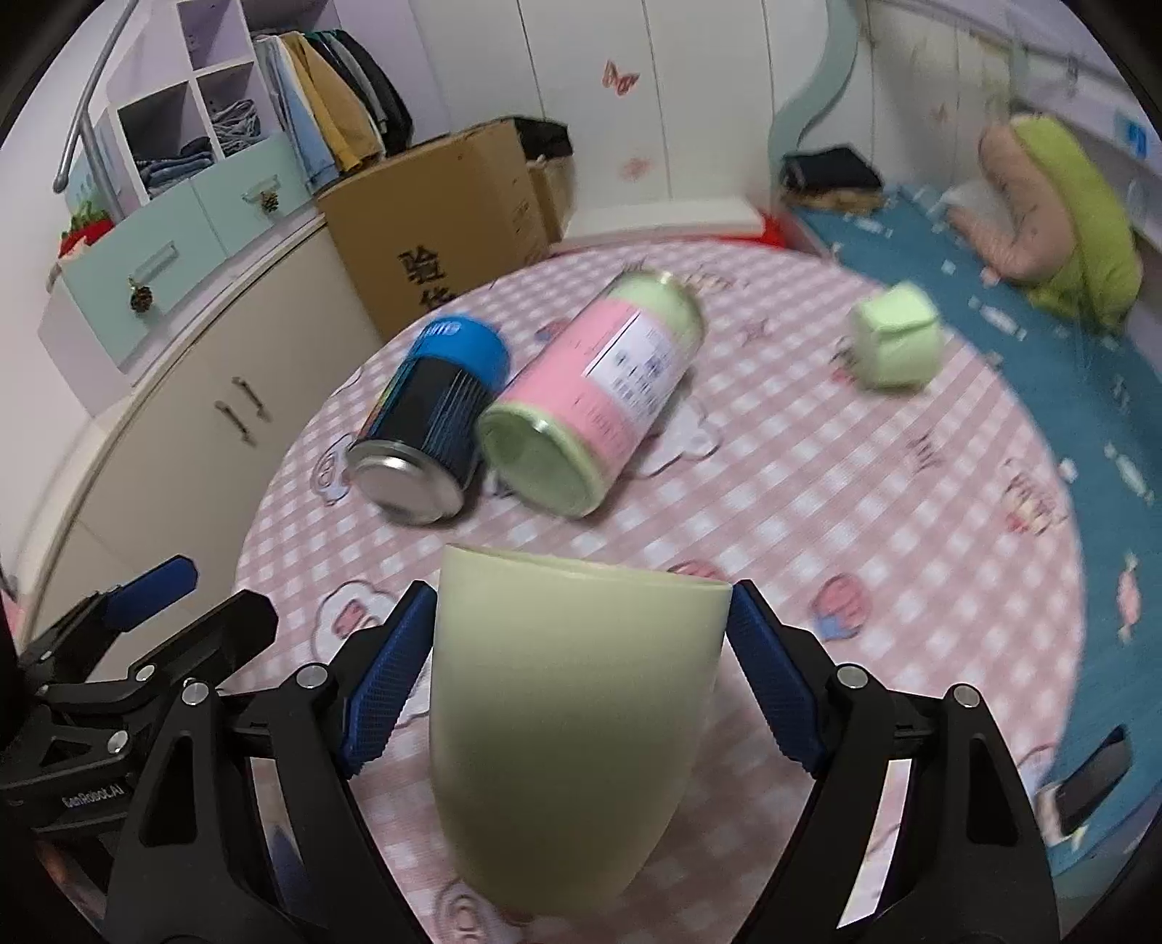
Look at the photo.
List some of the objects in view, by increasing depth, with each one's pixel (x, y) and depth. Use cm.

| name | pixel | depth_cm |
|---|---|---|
| pink and green can | [563, 431] | 18.0 |
| black and blue can | [416, 455] | 19.7 |
| light green block | [898, 333] | 19.8 |
| cardboard box | [415, 231] | 88.6 |
| folded black cloth | [841, 167] | 100.1 |
| cardboard box | [553, 179] | 121.5 |

